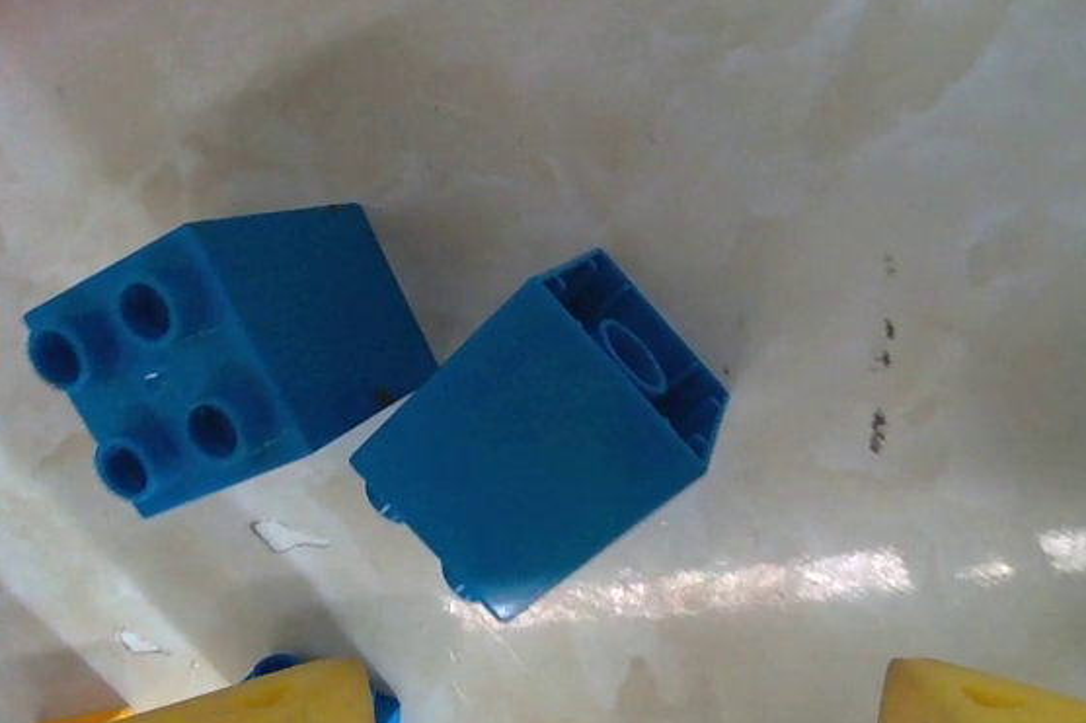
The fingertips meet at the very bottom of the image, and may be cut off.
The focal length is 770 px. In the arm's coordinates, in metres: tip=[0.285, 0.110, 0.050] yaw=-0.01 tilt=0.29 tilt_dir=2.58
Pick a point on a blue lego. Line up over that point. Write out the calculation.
Blue lego: at (238, 342)
Where the gripper would land: (686, 543)
Error right in the picture ≈ -0.049 m
Error up in the picture ≈ 0.042 m
Picture right, in the arm's axes = (cos(yaw), sin(yaw)) = (cos(-0.01), sin(-0.01)) = (1.000, -0.010)
Picture up, in the arm's axes = (-sin(yaw), cos(yaw)) = (0.010, 1.000)
Move = error right × picture right + error up × picture up = -0.049 × (1.000, -0.010) + 0.042 × (0.010, 1.000) = (-0.049, 0.042) m
New position = tip + move = (0.285, 0.110) + (-0.049, 0.042) = (0.236, 0.152) m
Distance to move = √((-0.049)² + 0.042²) = 0.065 m
Already lined up (within 0.02 m)? 0.065 ≥ 0.02, so no
